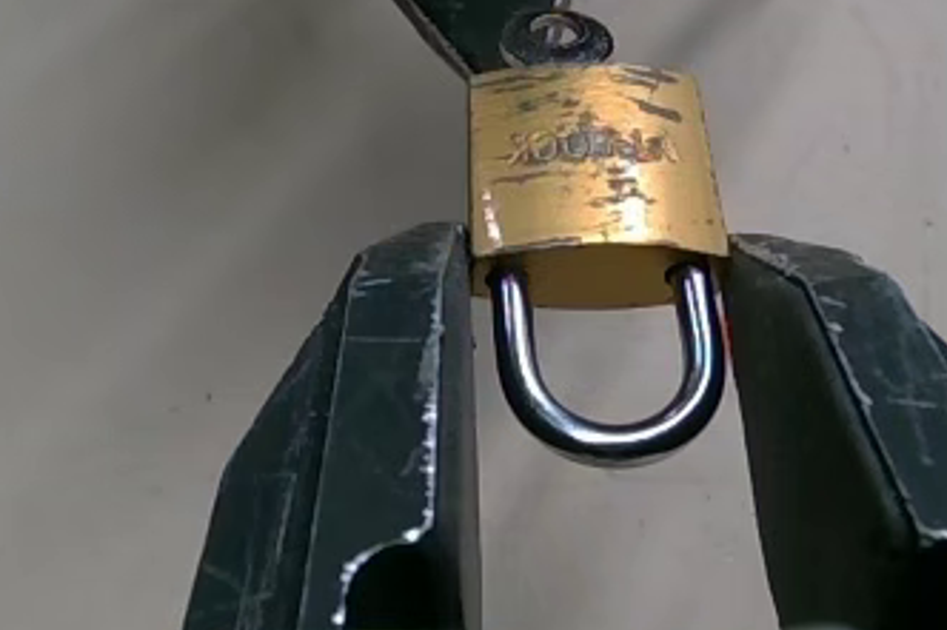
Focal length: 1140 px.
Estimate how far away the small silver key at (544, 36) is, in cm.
14.8
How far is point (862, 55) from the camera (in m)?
0.267
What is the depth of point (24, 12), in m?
0.223
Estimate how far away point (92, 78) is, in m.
0.216
